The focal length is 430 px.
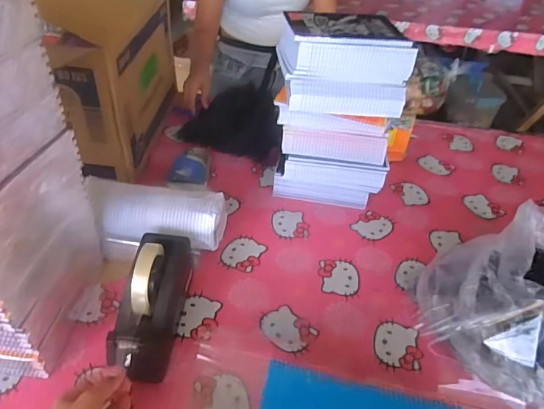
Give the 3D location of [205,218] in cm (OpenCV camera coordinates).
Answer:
(-11.4, 2.5, 72.9)

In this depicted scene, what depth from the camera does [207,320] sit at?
684 millimetres

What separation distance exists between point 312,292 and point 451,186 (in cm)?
48.5

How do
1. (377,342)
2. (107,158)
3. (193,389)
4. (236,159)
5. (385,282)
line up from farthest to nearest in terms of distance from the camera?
(236,159) → (107,158) → (385,282) → (377,342) → (193,389)

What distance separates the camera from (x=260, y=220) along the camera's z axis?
0.878 meters

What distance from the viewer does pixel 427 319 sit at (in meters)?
0.678

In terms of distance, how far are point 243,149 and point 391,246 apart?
0.420 metres

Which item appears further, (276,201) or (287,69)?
(276,201)

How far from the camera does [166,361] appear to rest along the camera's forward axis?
0.602 m

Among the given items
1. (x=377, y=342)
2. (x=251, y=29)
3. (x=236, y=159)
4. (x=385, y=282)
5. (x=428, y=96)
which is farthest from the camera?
(x=428, y=96)

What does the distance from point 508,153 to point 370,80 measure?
0.645 meters

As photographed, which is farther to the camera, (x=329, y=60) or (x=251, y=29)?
(x=251, y=29)

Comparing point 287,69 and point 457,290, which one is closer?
point 457,290

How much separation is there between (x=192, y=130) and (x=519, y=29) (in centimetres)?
180.8

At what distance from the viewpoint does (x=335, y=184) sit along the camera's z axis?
2.916 ft

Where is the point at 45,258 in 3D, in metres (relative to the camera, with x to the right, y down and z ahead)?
(-0.297, 0.071, 0.558)

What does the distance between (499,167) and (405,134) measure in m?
0.271

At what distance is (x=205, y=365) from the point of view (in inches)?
24.55

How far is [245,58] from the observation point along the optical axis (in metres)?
1.429

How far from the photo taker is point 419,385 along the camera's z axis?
2.074ft

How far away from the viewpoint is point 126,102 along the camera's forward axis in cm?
83.2

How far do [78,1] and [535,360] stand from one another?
97.8 centimetres

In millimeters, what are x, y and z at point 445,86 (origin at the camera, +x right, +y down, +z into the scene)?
(956, -652, 2347)
